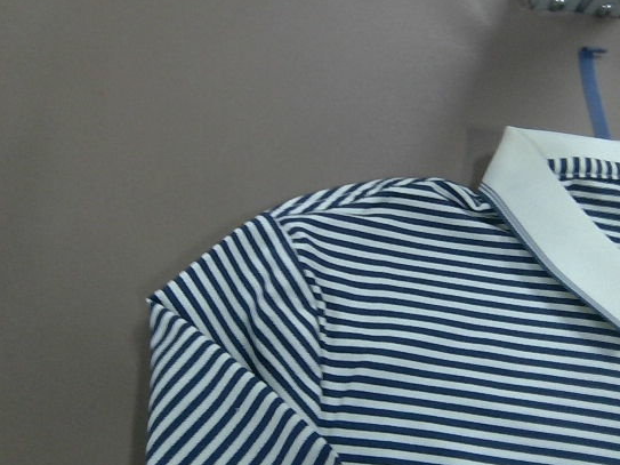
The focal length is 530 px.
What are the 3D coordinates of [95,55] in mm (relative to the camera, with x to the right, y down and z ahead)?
(-135, -111, 334)

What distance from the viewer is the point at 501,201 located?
1.035ft

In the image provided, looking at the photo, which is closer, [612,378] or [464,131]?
[612,378]

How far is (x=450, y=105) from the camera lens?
35.8cm

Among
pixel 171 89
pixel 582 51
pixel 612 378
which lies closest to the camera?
pixel 612 378

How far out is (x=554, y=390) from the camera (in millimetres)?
282

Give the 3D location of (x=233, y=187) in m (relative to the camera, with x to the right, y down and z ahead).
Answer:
(-0.045, -0.026, 0.315)

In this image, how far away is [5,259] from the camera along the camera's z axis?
0.924 feet

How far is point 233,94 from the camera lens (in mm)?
338

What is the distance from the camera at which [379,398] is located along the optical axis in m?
0.268

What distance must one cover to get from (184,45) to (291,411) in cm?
24.0

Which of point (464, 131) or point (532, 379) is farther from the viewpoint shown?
point (464, 131)

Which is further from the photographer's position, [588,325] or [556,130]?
[556,130]

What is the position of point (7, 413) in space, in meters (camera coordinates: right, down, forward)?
(-0.146, 0.087, 0.254)

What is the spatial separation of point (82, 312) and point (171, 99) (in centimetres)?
13.9

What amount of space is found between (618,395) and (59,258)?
1.022 feet

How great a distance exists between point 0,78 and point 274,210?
0.185 metres

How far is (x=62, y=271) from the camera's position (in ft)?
0.929

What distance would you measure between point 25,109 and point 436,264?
259 mm

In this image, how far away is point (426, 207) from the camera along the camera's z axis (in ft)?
1.028

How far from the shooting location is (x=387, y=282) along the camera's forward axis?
298mm

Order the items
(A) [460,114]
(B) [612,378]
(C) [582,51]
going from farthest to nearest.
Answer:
1. (C) [582,51]
2. (A) [460,114]
3. (B) [612,378]

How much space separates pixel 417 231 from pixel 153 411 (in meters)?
0.172
